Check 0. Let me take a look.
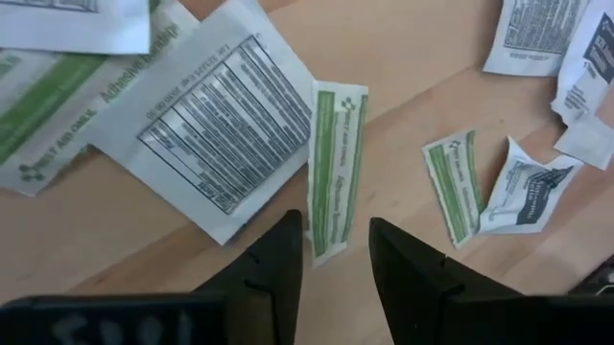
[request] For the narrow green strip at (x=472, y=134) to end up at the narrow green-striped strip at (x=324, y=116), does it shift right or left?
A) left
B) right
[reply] A) left
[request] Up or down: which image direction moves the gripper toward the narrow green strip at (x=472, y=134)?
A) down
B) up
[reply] B) up
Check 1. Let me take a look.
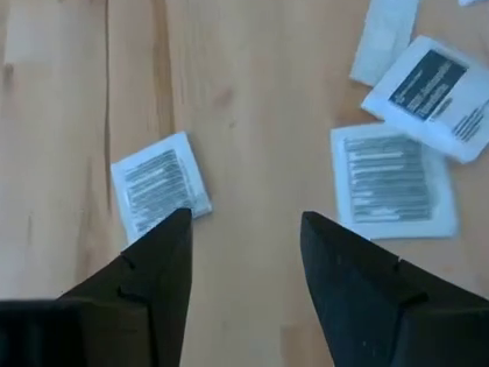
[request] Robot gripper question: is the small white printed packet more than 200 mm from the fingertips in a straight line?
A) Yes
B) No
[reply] B) No
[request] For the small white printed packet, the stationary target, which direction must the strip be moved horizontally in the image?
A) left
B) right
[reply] A) left
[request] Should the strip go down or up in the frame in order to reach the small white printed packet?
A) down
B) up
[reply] A) down
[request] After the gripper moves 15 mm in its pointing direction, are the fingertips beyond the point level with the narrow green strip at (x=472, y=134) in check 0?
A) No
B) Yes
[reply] A) No
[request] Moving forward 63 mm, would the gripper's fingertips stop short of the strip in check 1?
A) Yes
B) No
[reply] A) Yes
